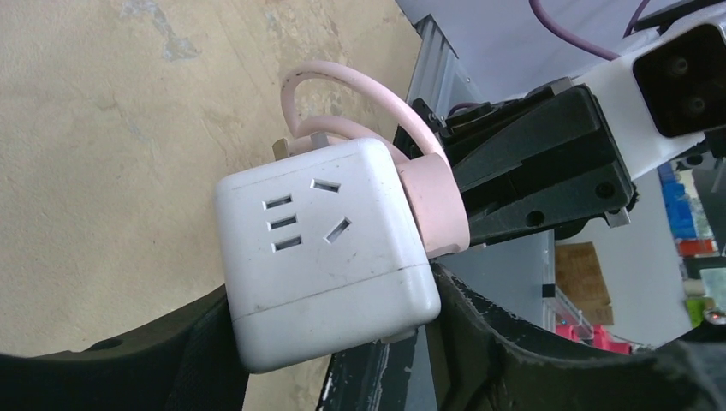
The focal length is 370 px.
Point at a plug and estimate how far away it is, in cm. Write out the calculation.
Position in the image: (329, 277)
Edge pixels: (295, 156), (345, 349)
Size in pixels = sqrt((345 - 295)**2 + (349 - 156)**2) = 199 px
Real size ~ 5.6 cm
Depth = focal length * real size / size in pixels = 370 * 5.6 / 199 = 10.4 cm
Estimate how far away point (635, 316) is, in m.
1.93
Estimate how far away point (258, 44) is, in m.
0.35
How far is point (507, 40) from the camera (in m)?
0.64
